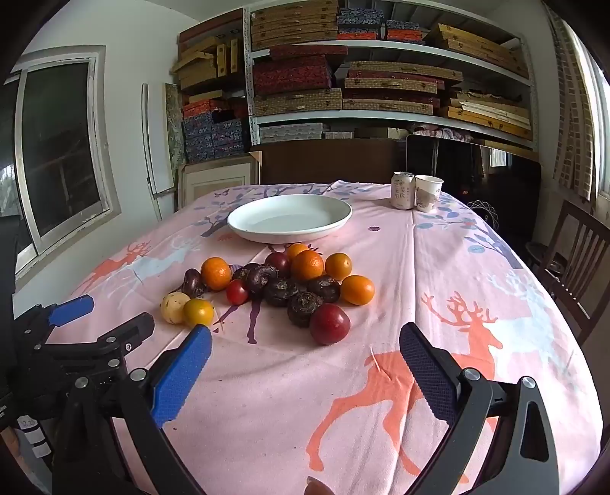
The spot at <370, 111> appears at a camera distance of 110 centimeters.
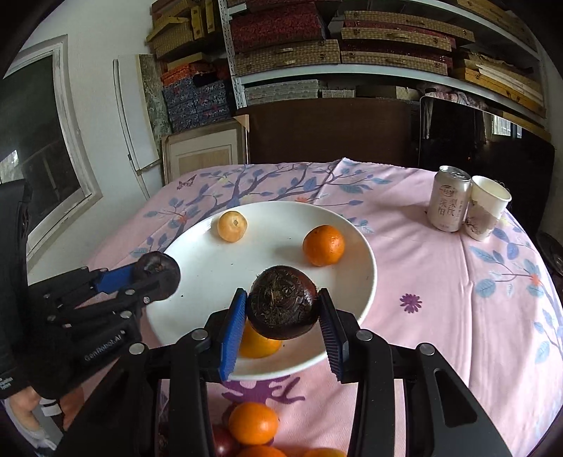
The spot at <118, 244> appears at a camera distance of 35 centimeters.
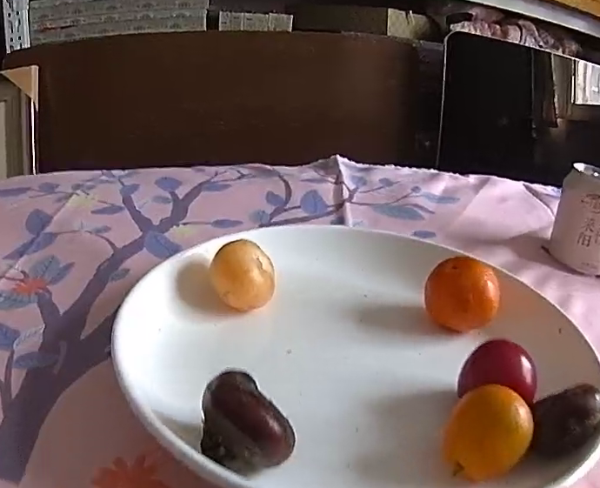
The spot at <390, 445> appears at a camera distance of 23 centimeters.
